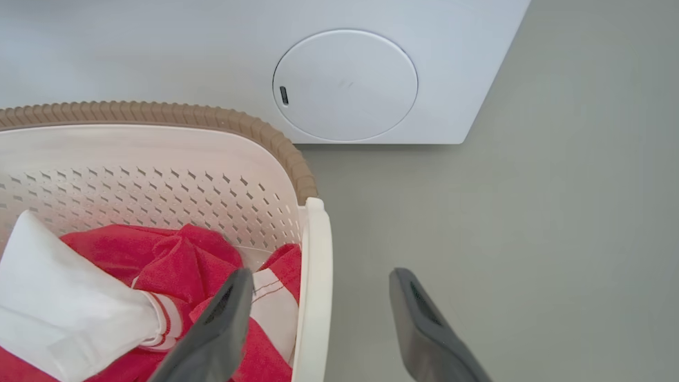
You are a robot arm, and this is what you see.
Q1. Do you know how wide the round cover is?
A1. 9.2 cm

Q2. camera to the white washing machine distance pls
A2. 18.9 cm

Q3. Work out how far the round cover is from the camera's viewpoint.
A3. 21.7 cm

